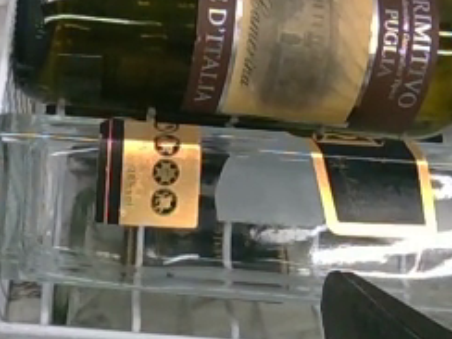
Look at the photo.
the brown label @ (149, 160) camera depth	26.0 cm
